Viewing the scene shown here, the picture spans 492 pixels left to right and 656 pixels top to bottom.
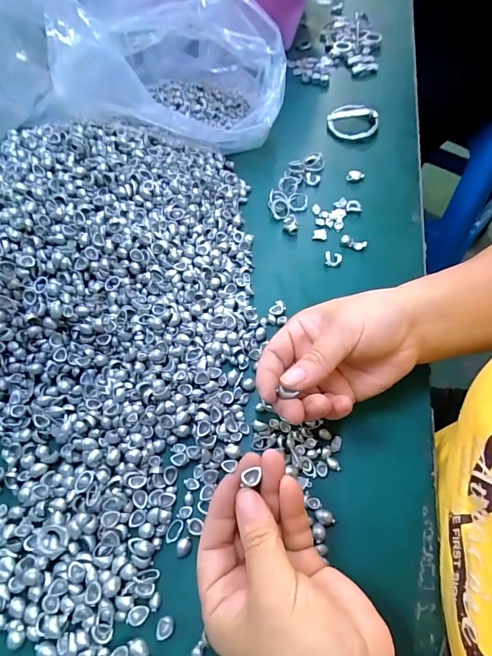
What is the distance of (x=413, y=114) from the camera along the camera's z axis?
50.5cm

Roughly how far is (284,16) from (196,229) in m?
0.344

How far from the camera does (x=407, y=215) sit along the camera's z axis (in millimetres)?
415

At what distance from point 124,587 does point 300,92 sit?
1.894 feet

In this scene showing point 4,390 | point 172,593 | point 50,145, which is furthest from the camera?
point 50,145

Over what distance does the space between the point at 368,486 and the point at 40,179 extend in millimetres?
380

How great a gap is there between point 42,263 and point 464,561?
0.362 metres

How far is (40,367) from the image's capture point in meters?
0.305

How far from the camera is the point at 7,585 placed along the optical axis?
22.0 centimetres

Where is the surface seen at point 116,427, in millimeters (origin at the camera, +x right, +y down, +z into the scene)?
(-97, 77, 278)

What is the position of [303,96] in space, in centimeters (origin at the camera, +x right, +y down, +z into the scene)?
(7.1, -28.8, 53.8)

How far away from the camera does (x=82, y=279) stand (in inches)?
13.20

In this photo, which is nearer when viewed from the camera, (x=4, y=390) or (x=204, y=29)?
(x=4, y=390)

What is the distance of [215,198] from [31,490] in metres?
0.316

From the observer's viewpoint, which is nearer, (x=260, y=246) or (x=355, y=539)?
(x=355, y=539)

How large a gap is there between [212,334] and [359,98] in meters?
0.386

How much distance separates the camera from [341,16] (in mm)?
624

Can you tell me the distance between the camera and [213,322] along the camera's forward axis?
0.332m

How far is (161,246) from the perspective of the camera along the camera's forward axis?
35.5 centimetres

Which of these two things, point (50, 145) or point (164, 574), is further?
point (50, 145)

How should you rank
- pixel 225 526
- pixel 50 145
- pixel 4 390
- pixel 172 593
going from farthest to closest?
pixel 50 145 → pixel 4 390 → pixel 172 593 → pixel 225 526

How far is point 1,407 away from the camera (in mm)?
287

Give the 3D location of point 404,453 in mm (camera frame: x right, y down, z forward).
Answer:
(115, 94, 276)
